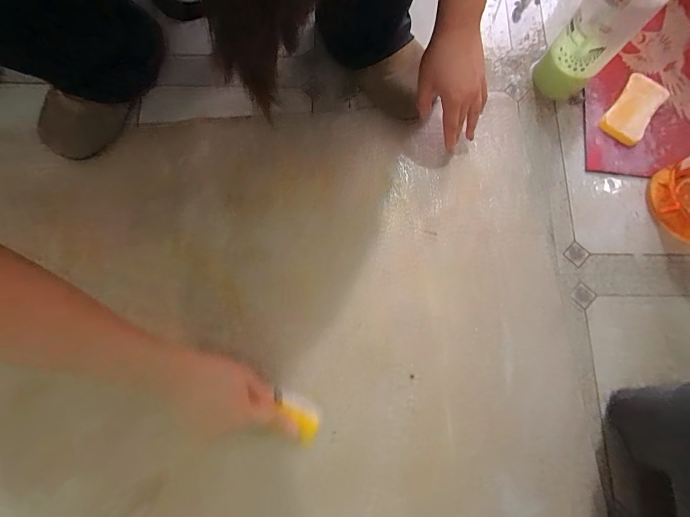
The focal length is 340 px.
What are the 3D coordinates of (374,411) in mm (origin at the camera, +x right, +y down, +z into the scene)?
(34, 180, 399)

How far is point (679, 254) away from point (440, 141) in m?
0.345

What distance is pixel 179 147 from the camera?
0.467 m

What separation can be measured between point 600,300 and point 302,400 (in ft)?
1.287

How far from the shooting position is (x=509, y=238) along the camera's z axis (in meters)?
0.451

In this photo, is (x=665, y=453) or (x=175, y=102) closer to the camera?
(x=665, y=453)

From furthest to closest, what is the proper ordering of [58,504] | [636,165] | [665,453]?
[636,165] > [58,504] > [665,453]

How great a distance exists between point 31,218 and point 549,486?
71.1cm

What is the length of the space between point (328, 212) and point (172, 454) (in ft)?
1.104

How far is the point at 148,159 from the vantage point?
18.21 inches

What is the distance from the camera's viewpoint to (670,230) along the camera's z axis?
1.492ft

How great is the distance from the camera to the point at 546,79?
48.9cm

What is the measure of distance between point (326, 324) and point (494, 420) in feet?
0.746

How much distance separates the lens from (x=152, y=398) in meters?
0.398

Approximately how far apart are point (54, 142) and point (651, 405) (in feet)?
2.504

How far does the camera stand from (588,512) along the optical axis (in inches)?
14.99

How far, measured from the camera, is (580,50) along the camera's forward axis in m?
0.429

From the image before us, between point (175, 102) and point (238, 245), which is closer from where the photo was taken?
point (238, 245)

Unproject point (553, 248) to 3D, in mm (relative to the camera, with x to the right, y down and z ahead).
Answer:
(276, -14, 449)

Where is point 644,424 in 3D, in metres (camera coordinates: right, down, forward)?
(0.300, 0.166, 0.339)

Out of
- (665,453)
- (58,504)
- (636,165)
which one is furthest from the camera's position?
(636,165)

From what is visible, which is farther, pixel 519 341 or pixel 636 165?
pixel 636 165

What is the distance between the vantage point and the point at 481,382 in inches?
16.07
